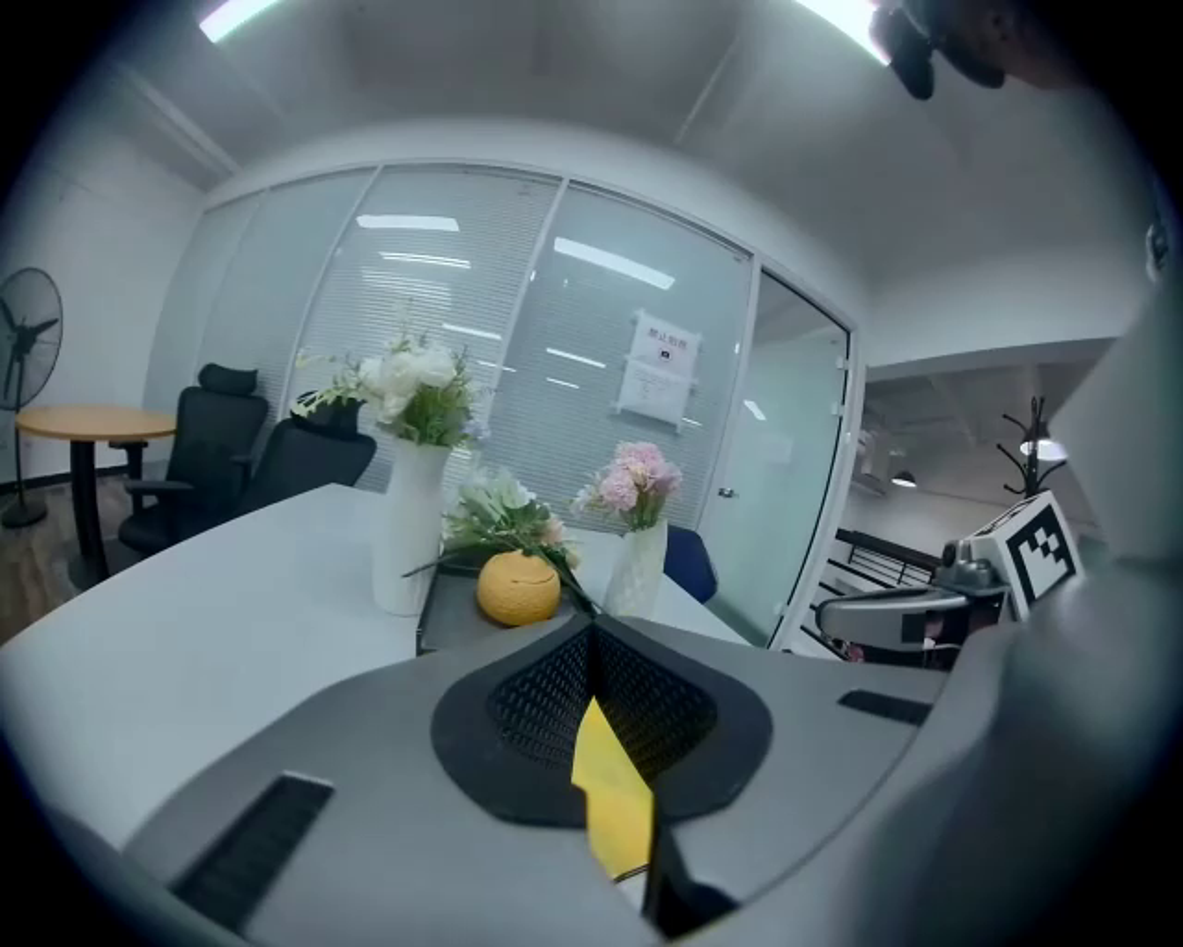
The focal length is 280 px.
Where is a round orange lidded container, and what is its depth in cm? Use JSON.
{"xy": [518, 589], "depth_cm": 27.9}
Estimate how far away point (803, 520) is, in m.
1.560
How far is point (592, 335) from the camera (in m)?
1.182
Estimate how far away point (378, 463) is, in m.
0.996
